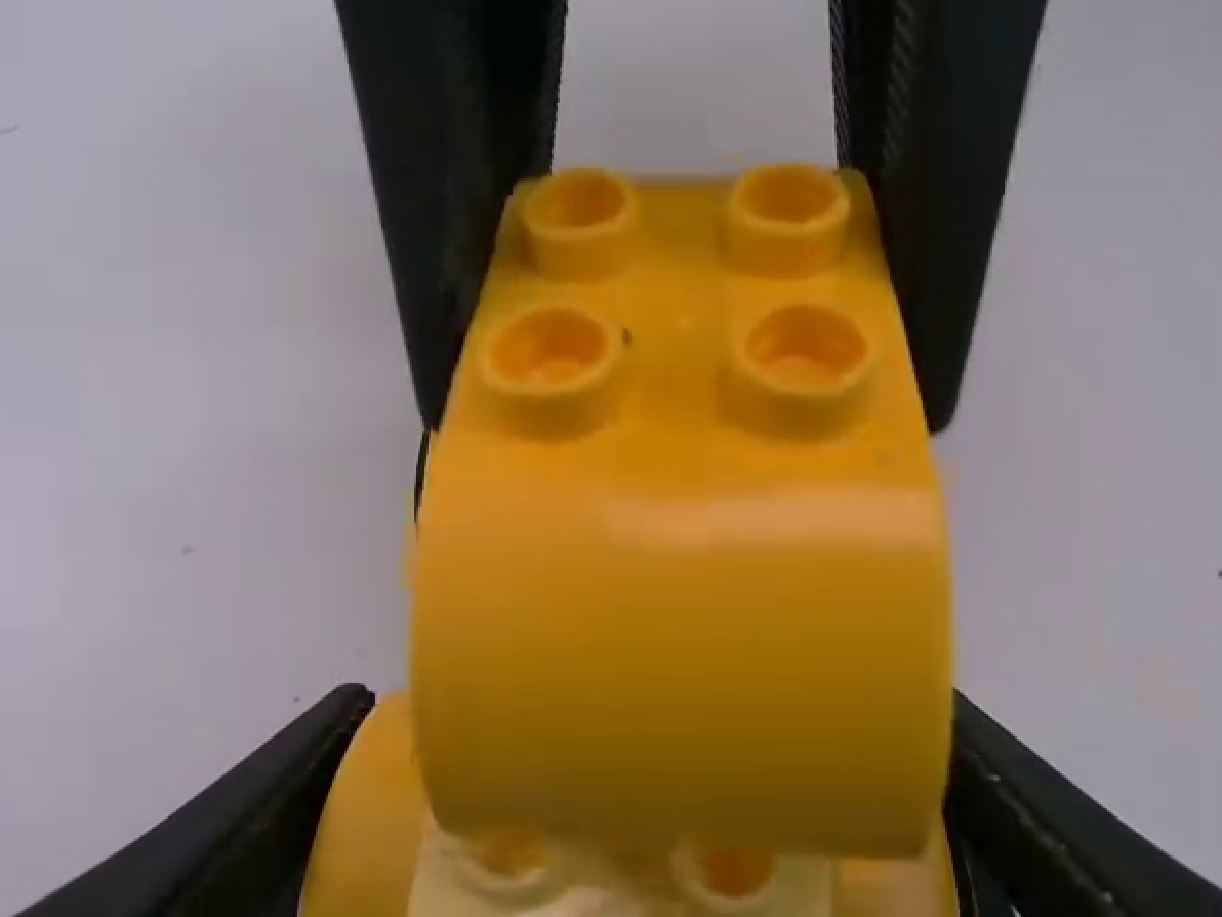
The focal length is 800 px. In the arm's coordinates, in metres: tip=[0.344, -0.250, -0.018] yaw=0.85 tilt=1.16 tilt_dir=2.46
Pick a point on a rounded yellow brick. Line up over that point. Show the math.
Rounded yellow brick: at (673, 632)
Going straight down, the gripper lands at: (632, 723)
Error right in the image ≈ 0.008 m
Error up in the image ≈ -0.013 m (measured parallel to the ground, though from here the point appears above the landing spot)
Image right, in the arm's axes = (cos(yaw), sin(yaw)) = (cos(0.85), sin(0.85)) = (0.660, 0.751)
Image up, in the arm's axes = (-sin(yaw), cos(yaw)) = (-0.751, 0.660)
Move = error right * image right + error up * image up = 0.008 * (0.660, 0.751) + (-0.013) * (-0.751, 0.660) = (0.015, -0.003) m
Goal = tip + move = (0.344, -0.250) + (0.015, -0.003) = (0.359, -0.253) m
Distance to move = sqrt(0.015^2 + (-0.003)^2) = 0.015 m
Lined up to begin with (within 0.02 m)? 0.015 < 0.02, so yes
